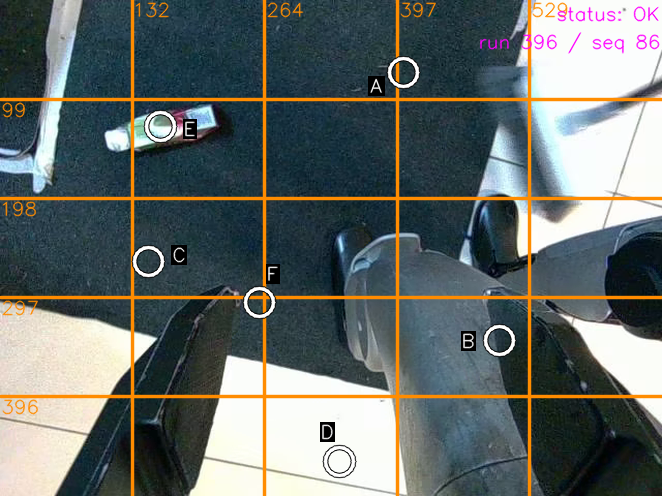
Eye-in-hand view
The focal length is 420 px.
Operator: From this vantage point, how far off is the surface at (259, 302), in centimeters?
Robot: The scene depth at the surface at (259, 302) is 64.1 centimetres.
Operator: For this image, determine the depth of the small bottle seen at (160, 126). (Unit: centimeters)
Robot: The small bottle seen at (160, 126) appears at a camera distance of 58.3 centimetres.
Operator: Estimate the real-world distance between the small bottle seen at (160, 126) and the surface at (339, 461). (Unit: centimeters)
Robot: The small bottle seen at (160, 126) and the surface at (339, 461) sit about 59.4 centimetres from each other.
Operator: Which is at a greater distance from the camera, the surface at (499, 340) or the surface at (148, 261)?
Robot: In terms of distance to the camera, between the surface at (499, 340) and the surface at (148, 261) the larger belongs to the surface at (148, 261).
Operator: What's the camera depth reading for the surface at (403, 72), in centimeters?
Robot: The z-distance from the camera to the surface at (403, 72) is 63.0 centimetres.
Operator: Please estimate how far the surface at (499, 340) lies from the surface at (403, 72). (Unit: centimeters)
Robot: Going straight from the surface at (499, 340) to the surface at (403, 72) covers 60.0 centimetres.
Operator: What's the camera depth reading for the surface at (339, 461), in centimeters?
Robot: From where the picture was taken, the surface at (339, 461) is about 70.7 centimetres away.
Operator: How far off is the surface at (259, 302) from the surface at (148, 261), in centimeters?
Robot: distance from the surface at (148, 261) to the surface at (259, 302) is roughly 17.2 centimetres
